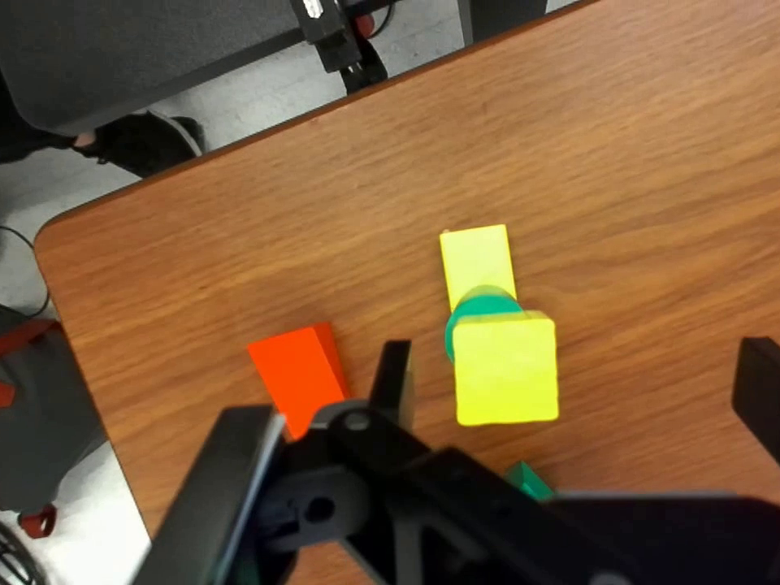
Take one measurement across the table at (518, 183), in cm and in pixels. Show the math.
Actual span: about 20.9 cm
Endpoints: (512, 32), (531, 463)
Span in pixels = sqrt((531 - 512)^2 + (463 - 32)^2) = 431 px
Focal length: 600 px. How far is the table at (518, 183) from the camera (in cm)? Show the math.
Distance = focal length * actual span / span in pixels = 600 * 20.9 / 431 = 29.1 cm
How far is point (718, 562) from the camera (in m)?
0.083
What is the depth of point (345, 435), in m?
0.109
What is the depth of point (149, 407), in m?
0.300
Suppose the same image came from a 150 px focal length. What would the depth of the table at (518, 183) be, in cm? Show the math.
Distance = focal length * actual span / span in pixels = 150 * 20.9 / 431 = 7.3 cm
